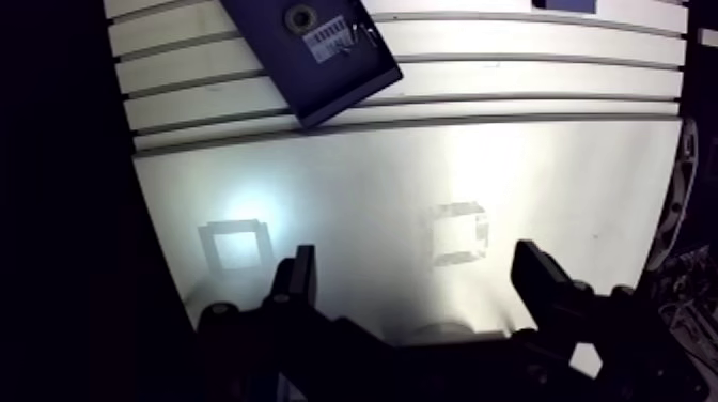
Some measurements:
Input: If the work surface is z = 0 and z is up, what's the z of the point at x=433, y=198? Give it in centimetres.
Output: around 0.0 centimeters
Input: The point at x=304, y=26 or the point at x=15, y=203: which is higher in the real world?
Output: the point at x=15, y=203
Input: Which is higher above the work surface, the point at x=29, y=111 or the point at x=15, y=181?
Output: the point at x=15, y=181
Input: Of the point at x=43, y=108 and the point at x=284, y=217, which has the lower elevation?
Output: the point at x=284, y=217
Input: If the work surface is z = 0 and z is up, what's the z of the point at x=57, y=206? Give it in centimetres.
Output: around 16.9 centimeters
